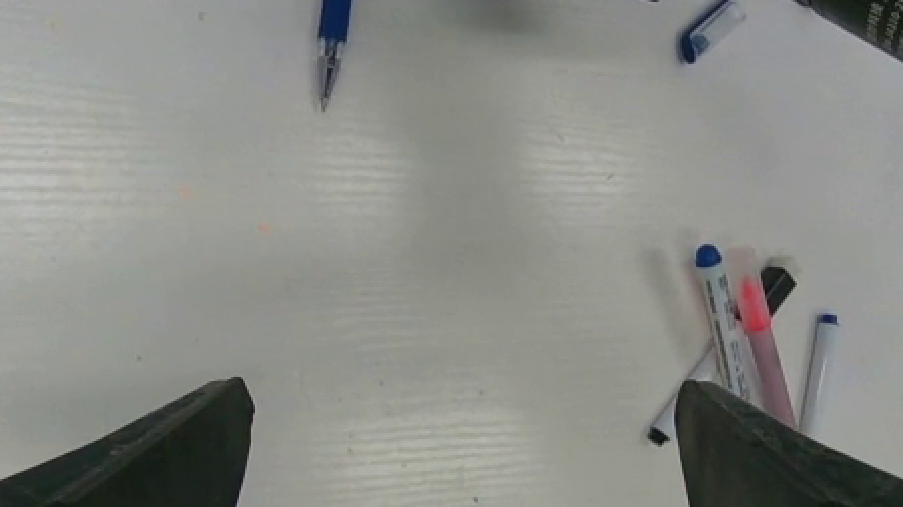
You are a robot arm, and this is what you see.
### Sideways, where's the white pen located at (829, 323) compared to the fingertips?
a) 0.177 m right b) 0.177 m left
a)

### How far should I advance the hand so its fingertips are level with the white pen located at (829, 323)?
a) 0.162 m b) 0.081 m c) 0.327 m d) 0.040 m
a)

